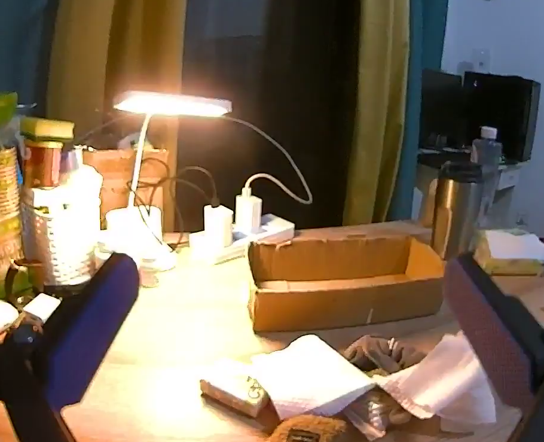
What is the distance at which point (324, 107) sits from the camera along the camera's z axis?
1.235 m

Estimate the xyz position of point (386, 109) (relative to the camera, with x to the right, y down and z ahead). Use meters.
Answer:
(0.370, -0.351, 1.101)

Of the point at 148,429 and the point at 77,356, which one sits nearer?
the point at 77,356

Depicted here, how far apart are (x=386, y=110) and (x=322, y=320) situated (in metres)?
0.872

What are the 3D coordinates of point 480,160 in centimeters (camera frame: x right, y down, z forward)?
(40.7, -10.4, 62.8)

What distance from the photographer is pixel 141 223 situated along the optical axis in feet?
1.776

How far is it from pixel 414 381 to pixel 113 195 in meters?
0.497

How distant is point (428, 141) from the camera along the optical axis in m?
1.685

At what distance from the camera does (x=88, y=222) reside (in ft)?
1.512

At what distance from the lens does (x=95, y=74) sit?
1.846 feet

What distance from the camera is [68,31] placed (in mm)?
510

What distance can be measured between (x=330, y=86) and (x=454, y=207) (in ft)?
2.648

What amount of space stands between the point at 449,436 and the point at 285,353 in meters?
0.185

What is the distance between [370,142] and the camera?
112.7 centimetres

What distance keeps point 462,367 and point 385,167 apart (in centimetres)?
102.6

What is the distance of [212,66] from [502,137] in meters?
1.530

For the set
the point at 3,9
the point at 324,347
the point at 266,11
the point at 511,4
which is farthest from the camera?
the point at 511,4

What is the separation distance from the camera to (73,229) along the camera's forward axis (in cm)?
43.9

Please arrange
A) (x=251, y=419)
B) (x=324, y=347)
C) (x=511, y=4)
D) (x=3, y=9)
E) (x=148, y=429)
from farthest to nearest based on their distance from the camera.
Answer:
(x=511, y=4) > (x=3, y=9) > (x=324, y=347) > (x=251, y=419) > (x=148, y=429)

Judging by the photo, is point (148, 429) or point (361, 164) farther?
point (361, 164)

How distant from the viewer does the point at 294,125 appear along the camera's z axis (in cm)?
122.9

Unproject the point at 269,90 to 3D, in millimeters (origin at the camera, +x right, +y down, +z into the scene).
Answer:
(-11, -445, 1197)

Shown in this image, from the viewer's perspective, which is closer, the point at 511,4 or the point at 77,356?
the point at 77,356
